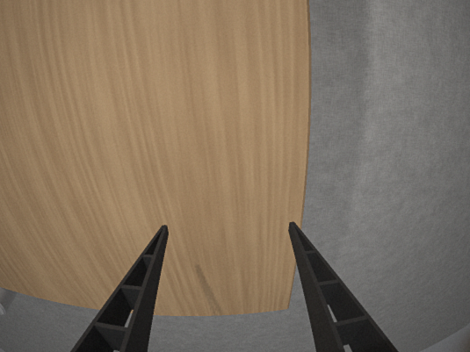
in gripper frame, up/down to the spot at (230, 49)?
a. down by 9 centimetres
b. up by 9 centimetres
b. up by 9 centimetres

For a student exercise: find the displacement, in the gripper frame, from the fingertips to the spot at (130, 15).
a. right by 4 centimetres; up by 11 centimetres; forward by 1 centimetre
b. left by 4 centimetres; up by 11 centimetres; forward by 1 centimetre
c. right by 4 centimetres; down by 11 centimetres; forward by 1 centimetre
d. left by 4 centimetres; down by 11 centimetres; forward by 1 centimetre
b. left by 4 centimetres; up by 11 centimetres; forward by 1 centimetre

